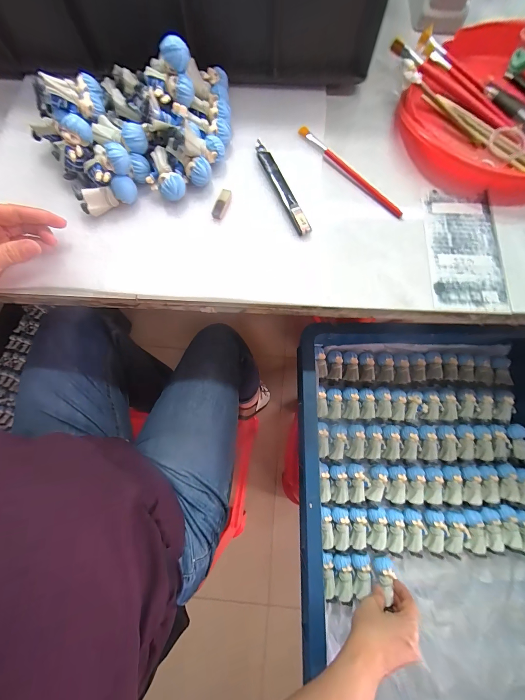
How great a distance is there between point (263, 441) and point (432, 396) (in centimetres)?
65.8

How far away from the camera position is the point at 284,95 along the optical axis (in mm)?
367

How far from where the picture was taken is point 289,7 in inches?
12.49

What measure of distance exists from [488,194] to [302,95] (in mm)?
268

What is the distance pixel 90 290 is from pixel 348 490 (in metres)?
0.466

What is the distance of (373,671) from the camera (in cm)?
30.1

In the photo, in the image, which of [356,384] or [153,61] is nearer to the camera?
[153,61]

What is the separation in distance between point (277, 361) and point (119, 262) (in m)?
0.799

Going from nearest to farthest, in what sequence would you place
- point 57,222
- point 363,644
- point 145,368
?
point 57,222 < point 363,644 < point 145,368

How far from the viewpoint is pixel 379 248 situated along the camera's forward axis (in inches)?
12.08

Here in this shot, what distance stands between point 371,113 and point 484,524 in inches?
24.65

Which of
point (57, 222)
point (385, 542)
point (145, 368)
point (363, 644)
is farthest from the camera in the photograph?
point (145, 368)

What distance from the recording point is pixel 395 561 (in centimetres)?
43.1

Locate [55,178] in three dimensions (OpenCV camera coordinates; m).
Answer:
(-0.243, -0.201, 0.320)

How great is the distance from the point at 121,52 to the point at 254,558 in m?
1.278

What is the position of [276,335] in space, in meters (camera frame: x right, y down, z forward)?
(0.054, -0.057, 1.047)

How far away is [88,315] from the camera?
1.714 ft

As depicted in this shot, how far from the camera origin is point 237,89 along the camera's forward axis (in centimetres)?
36.2

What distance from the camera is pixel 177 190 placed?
293 mm

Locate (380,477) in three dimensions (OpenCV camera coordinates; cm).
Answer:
(19.0, 20.5, 44.1)

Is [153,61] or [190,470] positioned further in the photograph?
[190,470]

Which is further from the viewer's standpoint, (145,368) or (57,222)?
(145,368)

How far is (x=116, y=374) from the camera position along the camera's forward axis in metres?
0.518
